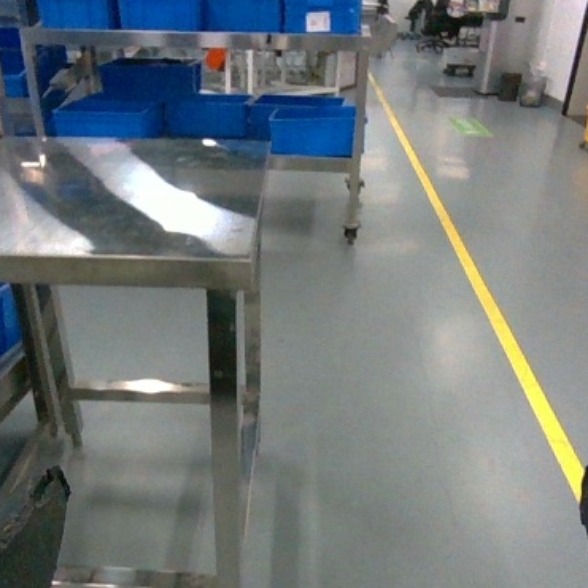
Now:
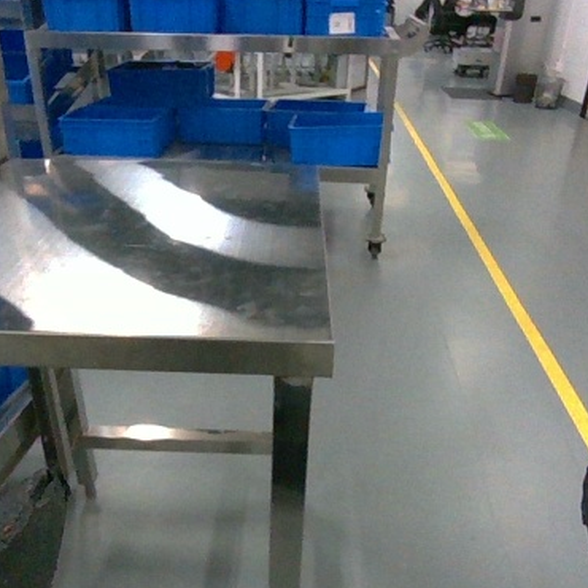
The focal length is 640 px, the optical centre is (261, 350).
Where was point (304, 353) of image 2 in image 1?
[227, 270]
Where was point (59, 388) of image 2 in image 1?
[48, 343]
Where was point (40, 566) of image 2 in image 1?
on the gripper
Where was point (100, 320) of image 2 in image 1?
[72, 247]
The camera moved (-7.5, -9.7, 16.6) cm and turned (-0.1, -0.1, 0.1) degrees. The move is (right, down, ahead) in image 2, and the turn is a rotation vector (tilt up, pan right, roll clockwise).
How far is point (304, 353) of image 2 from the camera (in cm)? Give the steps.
Same point in image 1: (227, 270)
Lens distortion: small
Without the rotation = (227, 270) rotated by (0.1, 0.1, -0.1) degrees = (228, 269)
Parallax in y = 269 - 353 = -84 px
Pixels from centre = 269 - 350 = -81 px
Depth = (focal length · move down - pixels from centre · move ahead) / parallax = (640 · (-9.7) - (-81) · 16.6) / (-84) = (-6208 - (-1344.6)) / (-84) = -4863.4 / (-84) = 57.9 cm
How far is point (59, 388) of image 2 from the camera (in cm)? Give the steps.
Same point in image 1: (48, 343)
Lens distortion: small
Without the rotation = (48, 343) rotated by (0.1, 0.1, -0.1) degrees = (49, 342)
Parallax in y = 342 - 388 = -46 px
Pixels from centre = 342 - 350 = -8 px
Depth = (focal length · move down - pixels from centre · move ahead) / parallax = (640 · (-9.7) - (-8) · 16.6) / (-46) = (-6208 - (-132.8)) / (-46) = -6075.2 / (-46) = 132.1 cm
